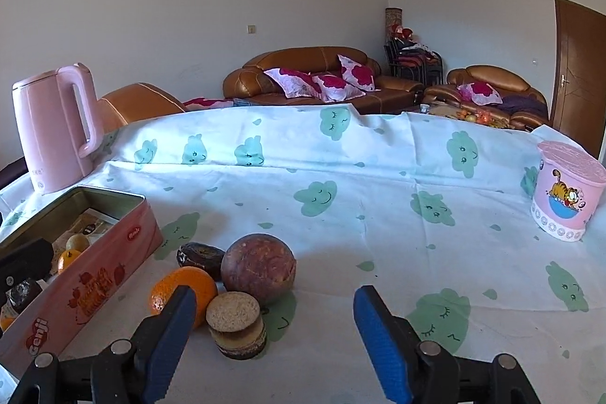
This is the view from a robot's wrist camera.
the dark fruit at [258, 267] span across (centimeters) = 5
sensor-to-pink kettle distance (centimeters) = 38
direct distance the pink kettle at [56, 146]–the large orange at [193, 277] (centimeters) = 42
